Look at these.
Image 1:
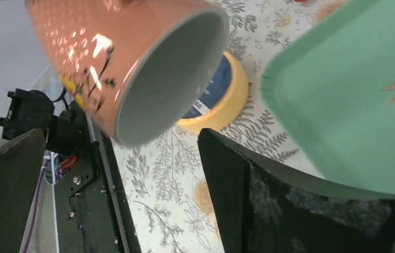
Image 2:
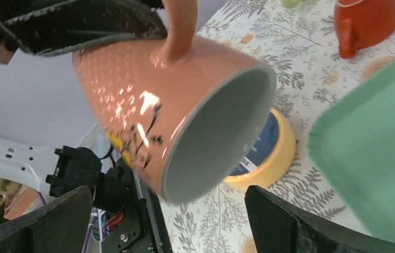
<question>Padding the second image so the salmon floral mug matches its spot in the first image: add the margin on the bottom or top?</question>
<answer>Bottom.</answer>
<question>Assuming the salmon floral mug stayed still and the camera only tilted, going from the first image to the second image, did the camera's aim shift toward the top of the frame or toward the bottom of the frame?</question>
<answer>Toward the top of the frame.</answer>
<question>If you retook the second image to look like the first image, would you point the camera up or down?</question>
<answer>Down.</answer>
